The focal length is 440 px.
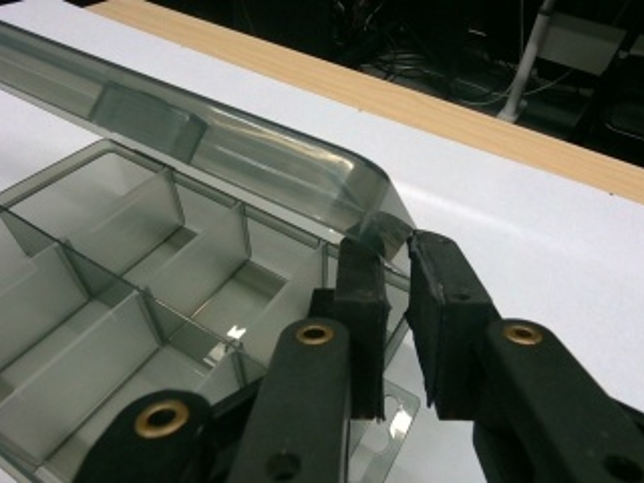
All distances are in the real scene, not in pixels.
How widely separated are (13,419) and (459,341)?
0.156 metres

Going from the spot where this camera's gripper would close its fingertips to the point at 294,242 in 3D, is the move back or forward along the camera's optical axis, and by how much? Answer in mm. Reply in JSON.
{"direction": "forward", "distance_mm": 105}

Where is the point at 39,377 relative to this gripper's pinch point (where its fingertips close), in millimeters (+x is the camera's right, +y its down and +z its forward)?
(-114, 40, 45)

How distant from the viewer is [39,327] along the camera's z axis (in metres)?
0.208

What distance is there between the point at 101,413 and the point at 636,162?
1.042 m

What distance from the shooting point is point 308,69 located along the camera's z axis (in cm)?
45.6

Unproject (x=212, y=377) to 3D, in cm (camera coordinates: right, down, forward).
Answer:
(-3.8, 4.7, 15.6)

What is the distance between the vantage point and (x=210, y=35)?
502 mm

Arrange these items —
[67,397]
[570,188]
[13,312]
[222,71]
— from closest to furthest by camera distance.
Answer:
[67,397] → [13,312] → [570,188] → [222,71]

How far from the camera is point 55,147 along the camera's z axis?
0.315m

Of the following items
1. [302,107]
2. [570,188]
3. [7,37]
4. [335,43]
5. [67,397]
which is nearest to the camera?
[7,37]

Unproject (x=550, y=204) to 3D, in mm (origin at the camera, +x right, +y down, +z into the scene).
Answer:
(155, -25, 283)

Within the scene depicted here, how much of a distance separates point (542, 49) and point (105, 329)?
162.9 centimetres

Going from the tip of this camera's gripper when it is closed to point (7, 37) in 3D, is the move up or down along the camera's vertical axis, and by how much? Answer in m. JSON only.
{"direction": "up", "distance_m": 0.058}

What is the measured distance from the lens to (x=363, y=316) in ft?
0.244

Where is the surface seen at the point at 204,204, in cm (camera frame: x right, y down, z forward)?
(-6.3, -2.0, 24.2)

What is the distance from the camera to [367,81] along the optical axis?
1.456 feet

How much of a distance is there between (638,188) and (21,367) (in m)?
0.430

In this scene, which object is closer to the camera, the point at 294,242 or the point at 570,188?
the point at 294,242

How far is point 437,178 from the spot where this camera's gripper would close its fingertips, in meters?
0.208

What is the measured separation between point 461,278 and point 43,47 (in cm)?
11.1

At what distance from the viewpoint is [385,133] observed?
13.38 inches

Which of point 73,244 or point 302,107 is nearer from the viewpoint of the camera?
point 73,244

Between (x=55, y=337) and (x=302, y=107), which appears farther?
(x=302, y=107)

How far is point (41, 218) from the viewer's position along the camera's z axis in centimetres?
23.5

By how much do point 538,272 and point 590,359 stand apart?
5.6 cm

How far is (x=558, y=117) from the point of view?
1.627m
